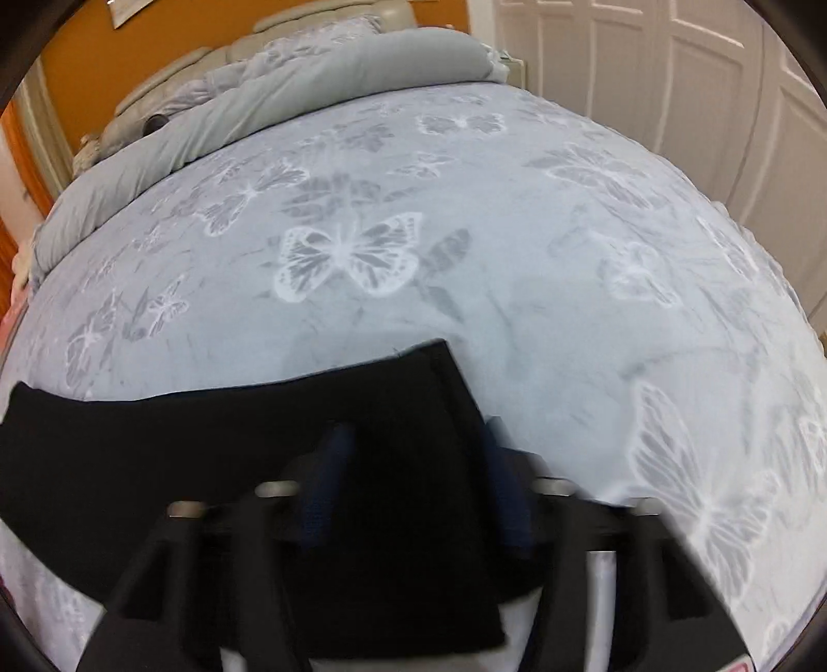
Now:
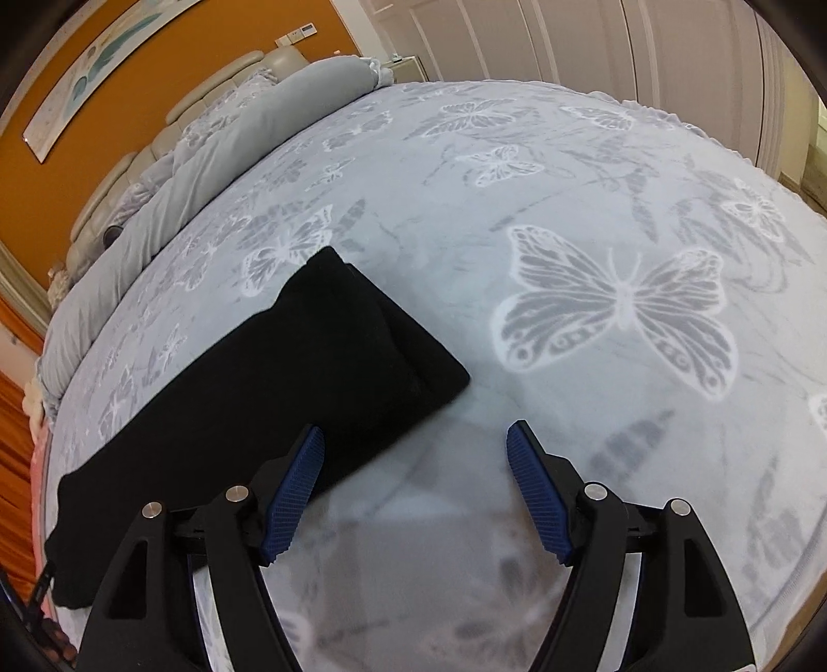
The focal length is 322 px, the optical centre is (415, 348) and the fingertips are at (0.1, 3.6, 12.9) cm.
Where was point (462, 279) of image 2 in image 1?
[578, 437]
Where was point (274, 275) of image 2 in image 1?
[323, 285]
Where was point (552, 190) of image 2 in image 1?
[685, 344]
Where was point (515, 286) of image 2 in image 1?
[626, 472]
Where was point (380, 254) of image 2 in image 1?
[484, 339]
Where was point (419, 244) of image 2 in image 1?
[538, 354]
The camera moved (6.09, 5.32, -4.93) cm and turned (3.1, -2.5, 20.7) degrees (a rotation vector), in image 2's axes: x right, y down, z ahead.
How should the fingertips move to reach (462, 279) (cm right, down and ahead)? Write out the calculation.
Match in image 1: (578, 437)
Lens distortion: too large to triangulate
Depth by eye ~ 16.7 cm
Right of the camera = (x - centre x) * depth / focal length = (462 - 415) * 16.7 / 322 = 2.4 cm
Down from the camera = (y - centre y) * depth / focal length = (279 - 348) * 16.7 / 322 = -3.6 cm
From the fingertips = (right, down, depth) - fingertips = (2.4, -3.6, 16.7) - (0.1, 3.6, 12.9) = (2.3, -7.2, 3.8) cm
Would the fingertips close on that exact spot? no
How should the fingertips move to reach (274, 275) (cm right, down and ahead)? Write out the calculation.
Match in image 1: (323, 285)
Lens distortion: too large to triangulate
Depth by eye ~ 24.7 cm
Right of the camera ~ -11.8 cm
Down from the camera ~ -6.1 cm
From the fingertips = (right, down, depth) - fingertips = (-11.8, -6.1, 24.7) - (0.1, 3.6, 12.9) = (-11.9, -9.7, 11.8) cm
Would the fingertips close on that exact spot? no
